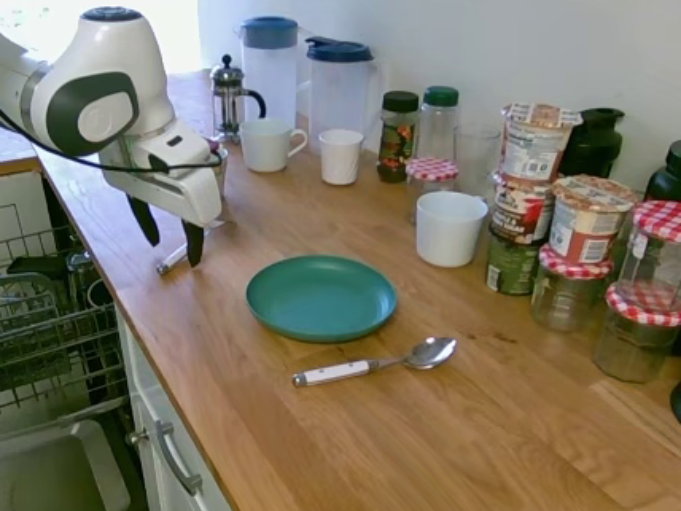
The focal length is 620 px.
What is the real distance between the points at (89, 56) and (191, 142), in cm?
15.3
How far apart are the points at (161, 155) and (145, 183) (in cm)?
9.2
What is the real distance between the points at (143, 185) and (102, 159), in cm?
8.0
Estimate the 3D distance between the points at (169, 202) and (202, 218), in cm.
6.0
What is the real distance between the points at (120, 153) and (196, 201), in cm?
11.0
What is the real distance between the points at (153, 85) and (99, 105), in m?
0.08
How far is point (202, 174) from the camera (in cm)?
76.0
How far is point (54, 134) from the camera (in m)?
0.64
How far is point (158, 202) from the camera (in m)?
0.82
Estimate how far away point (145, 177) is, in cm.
81.2
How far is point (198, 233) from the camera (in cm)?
84.5
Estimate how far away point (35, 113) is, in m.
0.64
